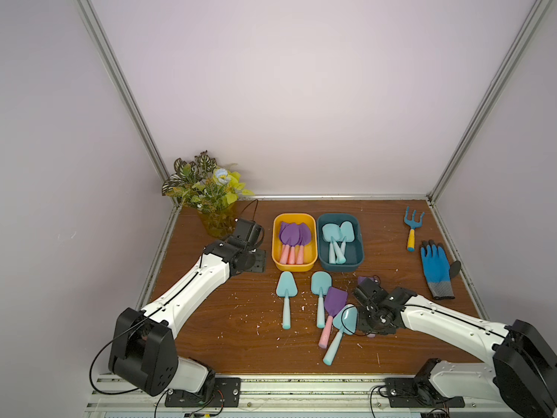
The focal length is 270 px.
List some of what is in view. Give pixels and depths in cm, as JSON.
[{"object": "teal shovel eleventh", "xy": [346, 228], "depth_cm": 108.9}, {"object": "purple shovel pink handle", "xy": [303, 232], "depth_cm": 109.0}, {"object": "dark teal storage box", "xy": [355, 254], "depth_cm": 102.7}, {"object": "blue grey garden glove", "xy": [439, 271], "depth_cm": 97.9}, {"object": "blue yellow garden rake", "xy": [412, 224], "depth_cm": 112.7}, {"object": "potted green plant vase", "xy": [214, 192], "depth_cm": 99.0}]
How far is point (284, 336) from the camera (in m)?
0.848
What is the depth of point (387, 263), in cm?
101.9
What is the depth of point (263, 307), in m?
0.906
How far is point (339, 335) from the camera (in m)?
0.835
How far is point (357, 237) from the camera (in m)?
1.061
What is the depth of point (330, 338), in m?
0.828
